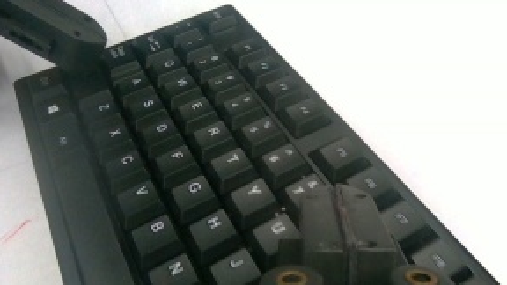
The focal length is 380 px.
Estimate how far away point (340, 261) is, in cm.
7.9
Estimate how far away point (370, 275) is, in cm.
8.0
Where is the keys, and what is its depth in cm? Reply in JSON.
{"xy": [191, 197], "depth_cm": 14.6}
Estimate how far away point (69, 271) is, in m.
0.137
